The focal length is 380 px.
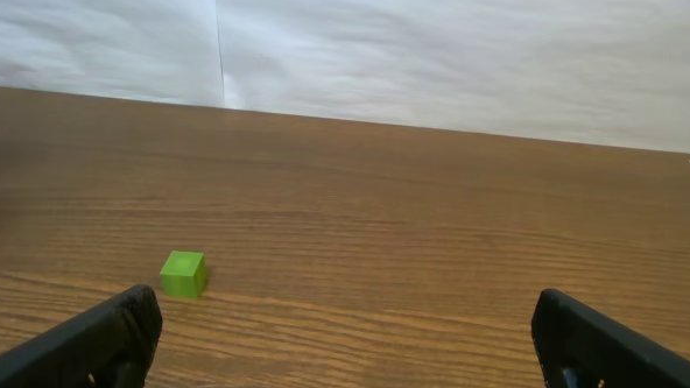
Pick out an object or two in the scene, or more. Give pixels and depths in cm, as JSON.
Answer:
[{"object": "green cube", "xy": [184, 274], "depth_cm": 29.5}, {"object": "white wall", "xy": [438, 48], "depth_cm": 56.5}]

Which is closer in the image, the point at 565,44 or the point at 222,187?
the point at 222,187

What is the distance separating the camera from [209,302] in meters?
0.30

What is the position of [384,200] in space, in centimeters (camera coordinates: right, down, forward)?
(4.6, 0.8, 44.8)

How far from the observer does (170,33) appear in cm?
57.9

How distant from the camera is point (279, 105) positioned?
0.64 m

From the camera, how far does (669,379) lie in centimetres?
6.2

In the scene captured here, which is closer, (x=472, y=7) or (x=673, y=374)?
(x=673, y=374)

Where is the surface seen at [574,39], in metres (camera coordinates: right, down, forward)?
(0.330, -0.223, 0.545)

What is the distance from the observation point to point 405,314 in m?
0.31

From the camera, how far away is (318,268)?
13.60 inches

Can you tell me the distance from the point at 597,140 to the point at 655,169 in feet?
0.30

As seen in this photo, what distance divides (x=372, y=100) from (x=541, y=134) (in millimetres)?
288

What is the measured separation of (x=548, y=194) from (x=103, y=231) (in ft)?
1.68

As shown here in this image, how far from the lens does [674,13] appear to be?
1.703 feet

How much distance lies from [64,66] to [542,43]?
75.1cm

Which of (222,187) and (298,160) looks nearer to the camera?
(222,187)

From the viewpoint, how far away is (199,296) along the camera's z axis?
0.31 meters
